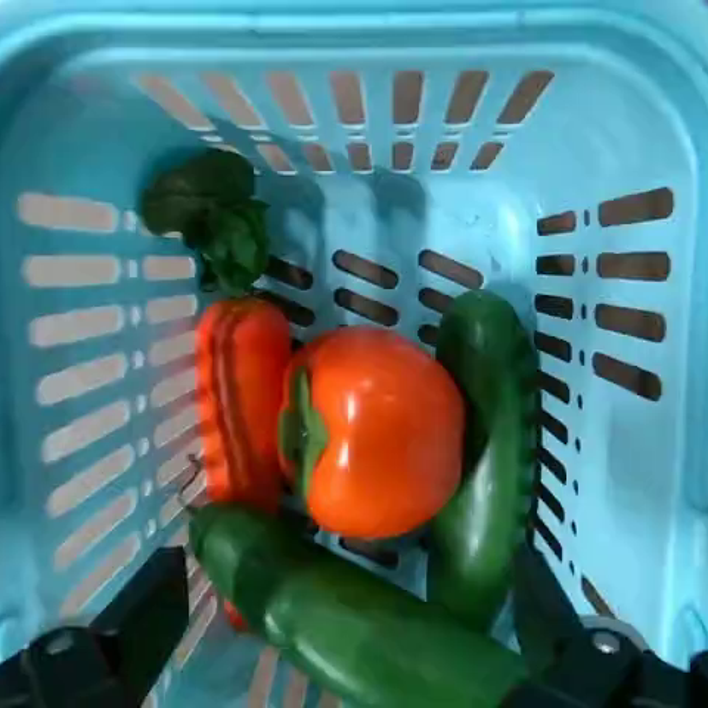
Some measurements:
How far off are the gripper fingertips from the tomato near [372, 409]? Use cm. A rough figure will do. -> 6 cm
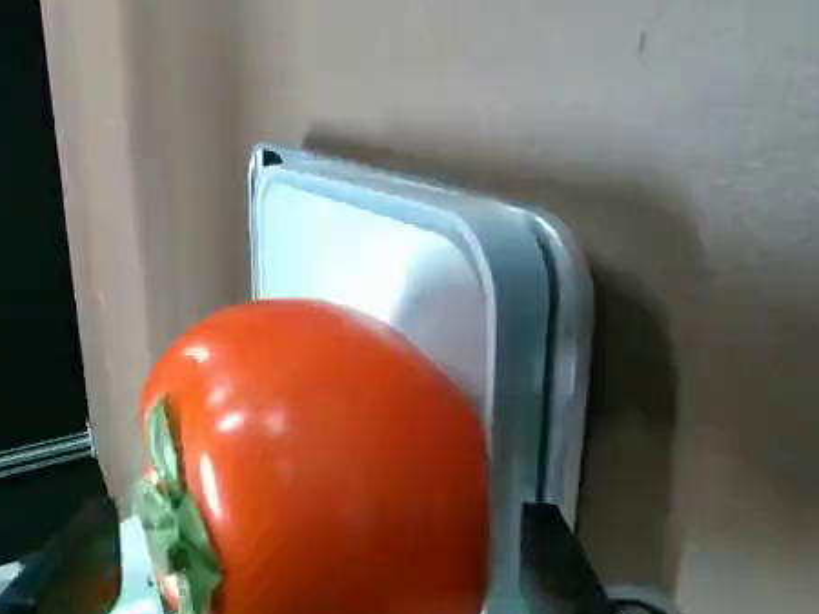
How far off are the gripper fingertips from the weighing plate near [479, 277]? Use cm. A rough figure will do. -> 6 cm
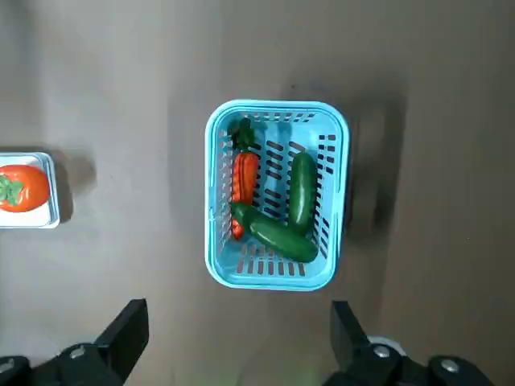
How far off are the gripper fingertips from the dark green cucumber near [269, 231]? Use cm. A rough figure will do. -> 37 cm
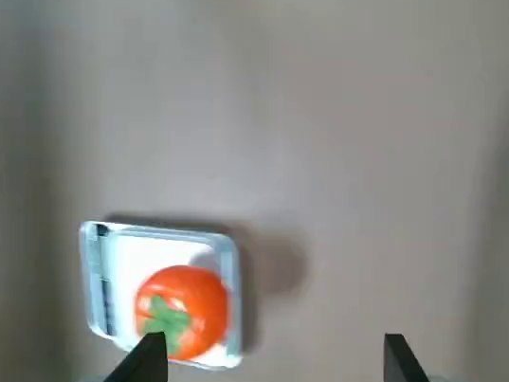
How far off are the gripper fingertips from the tomato? Use cm. A rough figure will do. -> 17 cm
